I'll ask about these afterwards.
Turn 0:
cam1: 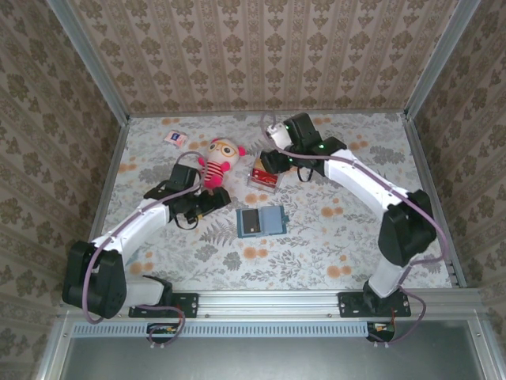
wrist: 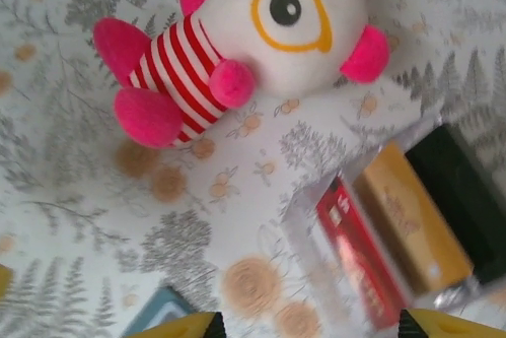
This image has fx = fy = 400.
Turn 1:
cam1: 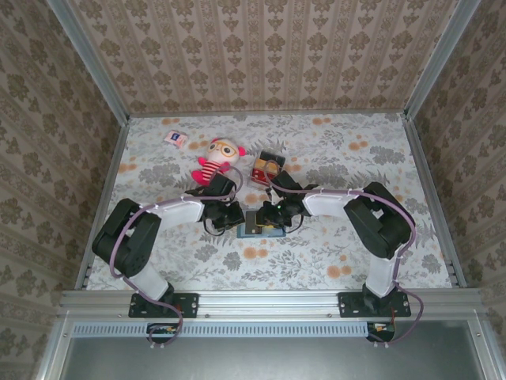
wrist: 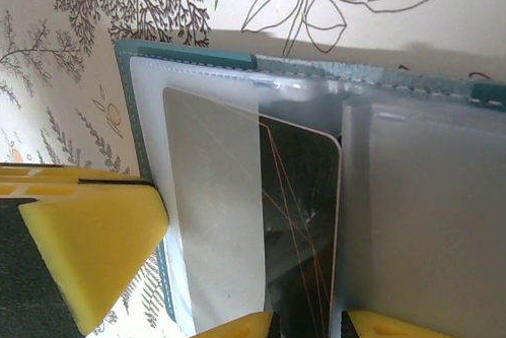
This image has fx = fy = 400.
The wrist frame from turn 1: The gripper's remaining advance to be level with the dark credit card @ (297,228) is 0.2 in.
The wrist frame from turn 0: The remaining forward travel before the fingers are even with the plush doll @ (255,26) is 7.8 in.
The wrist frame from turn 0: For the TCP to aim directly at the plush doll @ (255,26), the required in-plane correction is 1.3 in to the left and 2.1 in up.
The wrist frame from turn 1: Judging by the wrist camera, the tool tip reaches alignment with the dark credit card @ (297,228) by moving up.
